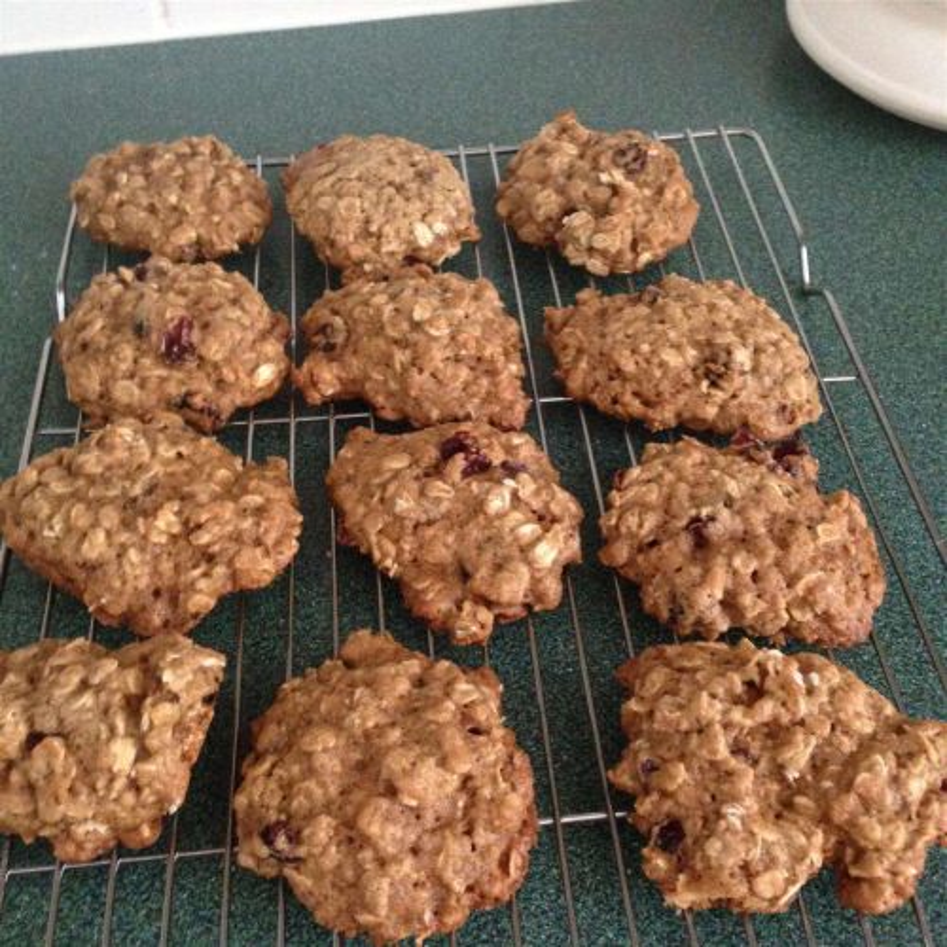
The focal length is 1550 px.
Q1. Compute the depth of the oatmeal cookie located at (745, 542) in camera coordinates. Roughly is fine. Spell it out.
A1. four hundred twenty millimetres

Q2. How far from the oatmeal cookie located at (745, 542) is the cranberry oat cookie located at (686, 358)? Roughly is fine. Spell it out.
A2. sixty-four millimetres

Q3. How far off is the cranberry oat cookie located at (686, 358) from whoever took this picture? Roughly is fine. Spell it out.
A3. four hundred fifty-five millimetres

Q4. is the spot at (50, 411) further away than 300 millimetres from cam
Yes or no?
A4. yes

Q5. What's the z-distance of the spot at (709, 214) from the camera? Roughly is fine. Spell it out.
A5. five hundred forty-one millimetres

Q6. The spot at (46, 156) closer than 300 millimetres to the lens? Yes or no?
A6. no

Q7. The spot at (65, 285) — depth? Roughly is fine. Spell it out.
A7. five hundred twenty-one millimetres

